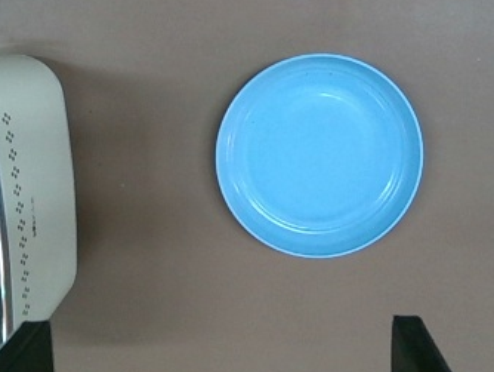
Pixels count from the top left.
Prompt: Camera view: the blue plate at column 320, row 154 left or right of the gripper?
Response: Going by the photo, right.

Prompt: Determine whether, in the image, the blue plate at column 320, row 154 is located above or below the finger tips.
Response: In the image, the blue plate at column 320, row 154 is above the finger tips.

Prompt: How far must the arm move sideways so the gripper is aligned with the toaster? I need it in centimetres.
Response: Best guess: 16.7 cm to the left.

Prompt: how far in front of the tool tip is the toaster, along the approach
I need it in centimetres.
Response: 24.3 cm.

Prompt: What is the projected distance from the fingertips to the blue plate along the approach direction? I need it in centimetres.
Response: Close to 39.6 cm.

